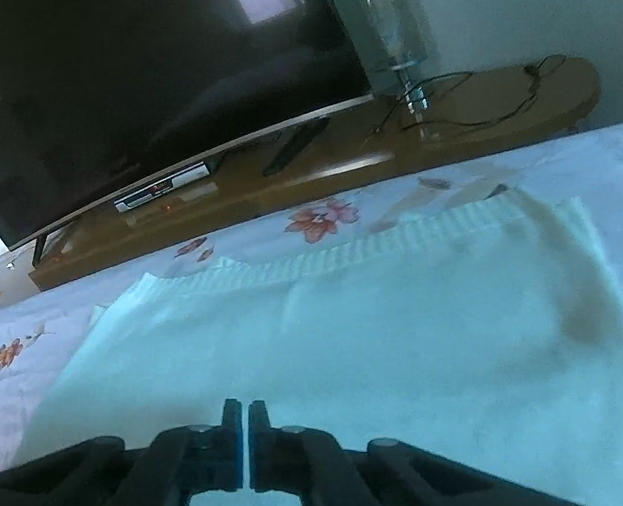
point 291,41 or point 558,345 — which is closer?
point 558,345

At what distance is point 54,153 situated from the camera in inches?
36.39

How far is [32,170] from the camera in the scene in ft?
3.151

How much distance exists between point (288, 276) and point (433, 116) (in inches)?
22.69

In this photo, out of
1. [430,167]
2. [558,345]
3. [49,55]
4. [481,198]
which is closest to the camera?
[558,345]

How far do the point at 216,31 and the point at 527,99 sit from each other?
0.588 meters

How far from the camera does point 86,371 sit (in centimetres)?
30.3

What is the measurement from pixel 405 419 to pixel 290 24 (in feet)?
2.387

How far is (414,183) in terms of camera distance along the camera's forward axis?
367 mm

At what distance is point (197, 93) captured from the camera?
2.657ft

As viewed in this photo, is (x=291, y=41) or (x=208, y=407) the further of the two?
(x=291, y=41)

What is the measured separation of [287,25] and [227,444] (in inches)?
30.31

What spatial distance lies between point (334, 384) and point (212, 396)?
7.6cm

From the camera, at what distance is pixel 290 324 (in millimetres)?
266

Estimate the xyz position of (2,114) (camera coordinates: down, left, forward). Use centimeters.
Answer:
(-39.9, 78.0, 86.0)

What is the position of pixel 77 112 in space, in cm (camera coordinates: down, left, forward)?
(-34.8, 52.8, 85.2)

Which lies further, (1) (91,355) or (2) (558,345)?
(1) (91,355)

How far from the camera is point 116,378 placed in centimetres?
28.1

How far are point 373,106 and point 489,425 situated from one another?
0.833 m

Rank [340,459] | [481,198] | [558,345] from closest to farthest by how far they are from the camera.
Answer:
[340,459]
[558,345]
[481,198]

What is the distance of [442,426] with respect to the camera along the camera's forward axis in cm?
16.8

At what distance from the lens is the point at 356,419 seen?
0.188m

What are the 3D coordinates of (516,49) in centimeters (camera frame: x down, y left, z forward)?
(-49.1, -49.7, 84.7)
